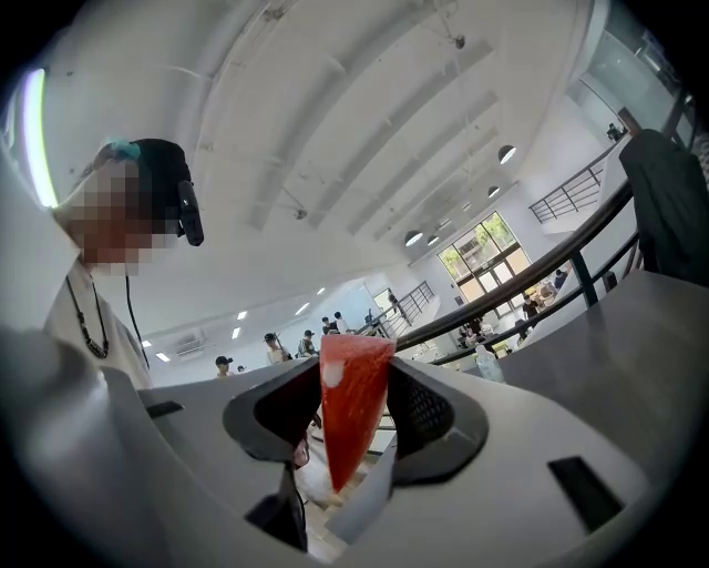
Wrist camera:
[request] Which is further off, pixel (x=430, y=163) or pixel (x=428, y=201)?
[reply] pixel (x=428, y=201)
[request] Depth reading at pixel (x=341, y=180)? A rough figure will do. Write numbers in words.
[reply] eleven feet
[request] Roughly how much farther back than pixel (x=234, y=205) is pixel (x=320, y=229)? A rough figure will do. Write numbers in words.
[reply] seven feet
